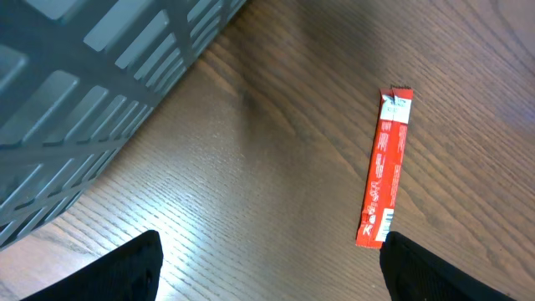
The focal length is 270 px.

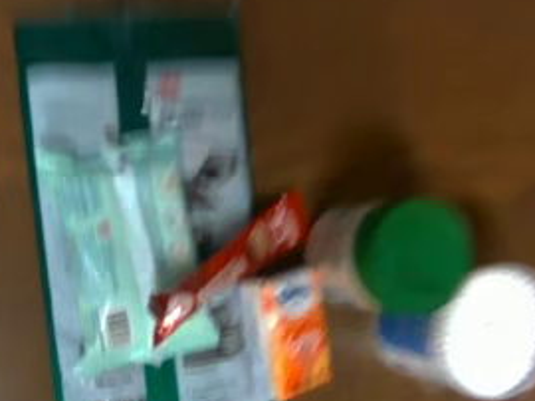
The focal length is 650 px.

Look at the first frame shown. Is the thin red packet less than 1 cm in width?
nope

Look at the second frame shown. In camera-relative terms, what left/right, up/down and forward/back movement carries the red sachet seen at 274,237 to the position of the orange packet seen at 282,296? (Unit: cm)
0 cm to the right; 4 cm down; 3 cm back

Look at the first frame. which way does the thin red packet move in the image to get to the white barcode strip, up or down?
down

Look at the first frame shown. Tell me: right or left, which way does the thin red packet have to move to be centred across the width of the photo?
left

